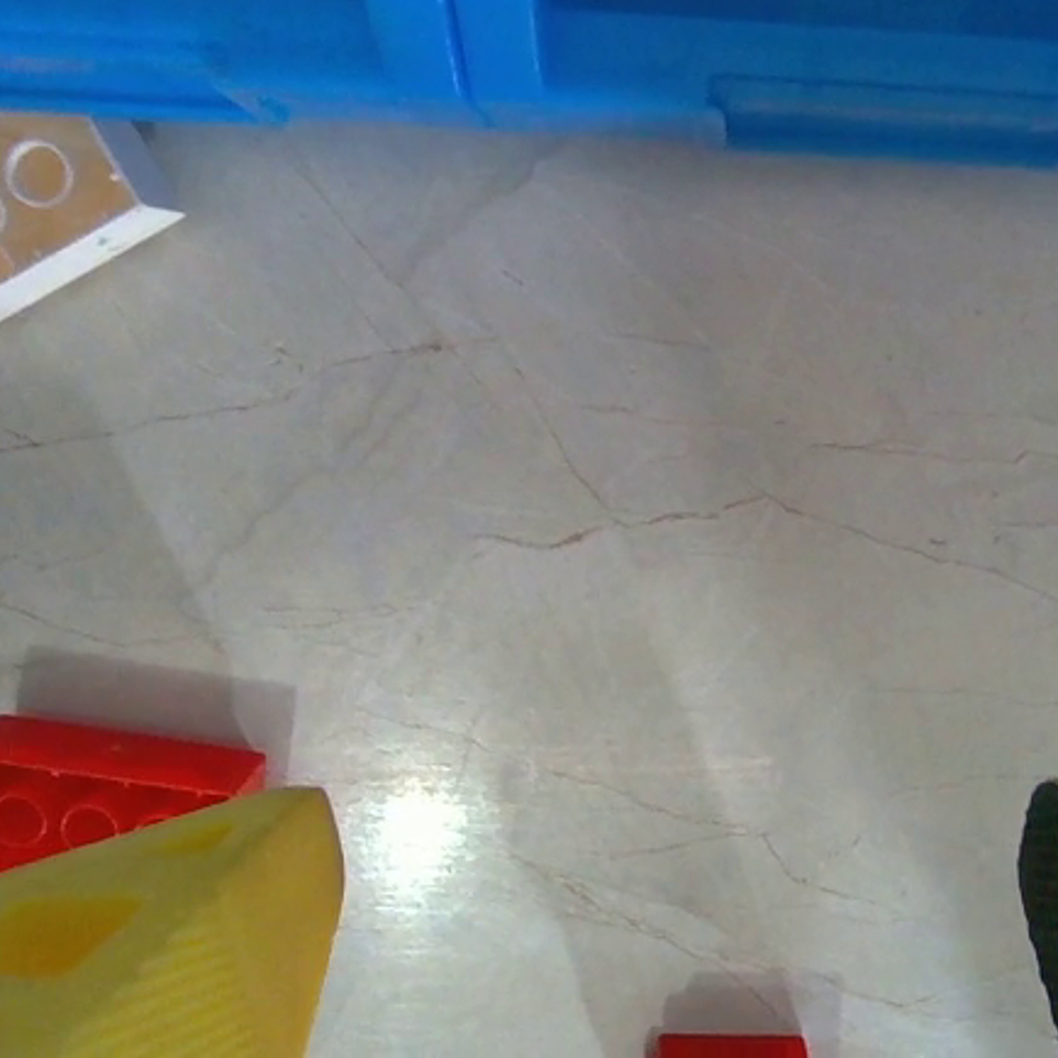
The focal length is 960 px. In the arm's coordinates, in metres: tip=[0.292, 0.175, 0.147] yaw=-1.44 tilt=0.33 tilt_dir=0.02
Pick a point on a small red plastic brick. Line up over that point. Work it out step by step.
Small red plastic brick: pixel (32, 788)
Going straight down, the gripper lands at: (658, 553)
Offset right in the image ≈ -0.139 m
Offset up in the image ≈ -0.047 m
Image right, in the arm's axes = (cos(yaw), sin(yaw)) = (cos(-1.44), sin(-1.44)) = (0.130, -0.991)
Image up, in the arm's axes = (-sin(yaw), cos(yaw)) = (0.991, 0.130)
Move = offset right * image right + offset up * image up = -0.139 * (0.130, -0.991) + (-0.047) * (0.991, 0.130) = (-0.065, 0.132) m
Target = tip + move = (0.292, 0.175) + (-0.065, 0.132) = (0.227, 0.307) m
Length of the move = sqrt((-0.065)^2 + 0.132^2) = 0.147 m
Lined up to begin with (within 0.02 m)? 0.147 >= 0.02, so no
